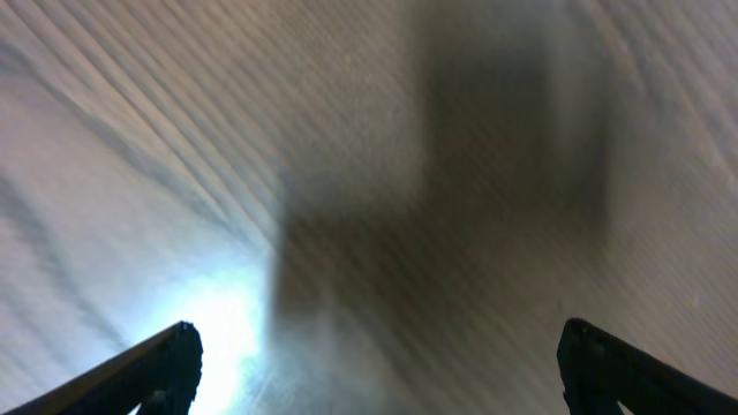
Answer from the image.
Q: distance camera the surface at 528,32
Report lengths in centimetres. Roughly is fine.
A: Around 17 centimetres.
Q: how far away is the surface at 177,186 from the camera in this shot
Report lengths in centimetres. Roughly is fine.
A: 16 centimetres from the camera.
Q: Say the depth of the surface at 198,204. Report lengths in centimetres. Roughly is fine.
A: 16 centimetres from the camera.
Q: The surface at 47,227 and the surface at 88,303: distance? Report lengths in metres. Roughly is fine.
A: Close to 0.03 metres.
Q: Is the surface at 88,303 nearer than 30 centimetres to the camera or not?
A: yes
